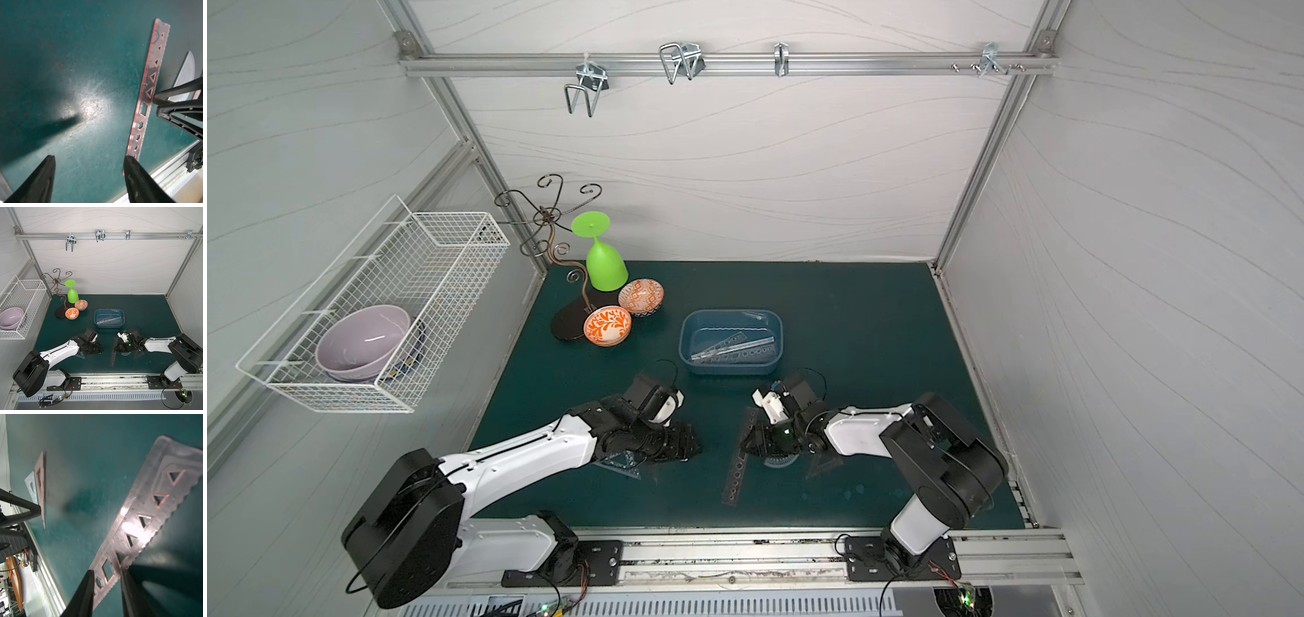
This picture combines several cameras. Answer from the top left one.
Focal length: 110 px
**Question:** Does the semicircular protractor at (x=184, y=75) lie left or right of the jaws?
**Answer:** right

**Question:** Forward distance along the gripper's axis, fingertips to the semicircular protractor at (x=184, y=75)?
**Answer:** approximately 12.8 centimeters

